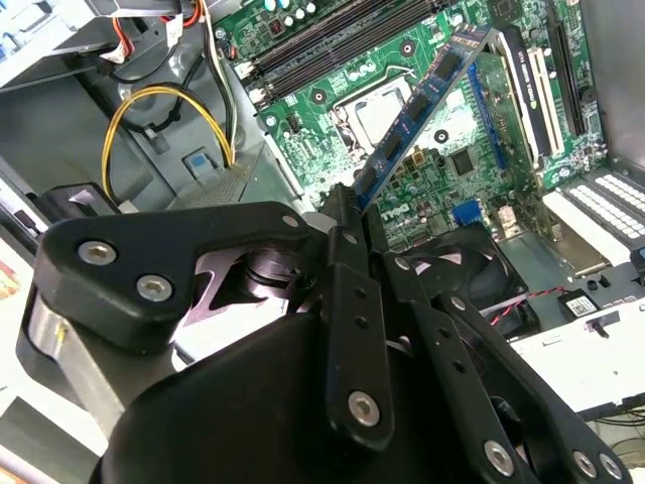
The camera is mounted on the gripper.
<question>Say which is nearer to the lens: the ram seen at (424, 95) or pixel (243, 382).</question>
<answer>Pixel (243, 382) is closest.</answer>
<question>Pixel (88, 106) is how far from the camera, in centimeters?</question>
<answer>Estimated at 30.5 cm.</answer>
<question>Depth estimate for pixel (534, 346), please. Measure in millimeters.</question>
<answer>Maybe 233 mm.</answer>
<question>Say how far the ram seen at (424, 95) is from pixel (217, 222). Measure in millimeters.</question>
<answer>Roughly 97 mm in a straight line.</answer>
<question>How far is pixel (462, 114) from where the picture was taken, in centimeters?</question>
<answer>Around 31.9 cm.</answer>
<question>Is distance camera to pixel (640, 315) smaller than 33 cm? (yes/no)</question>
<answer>yes</answer>
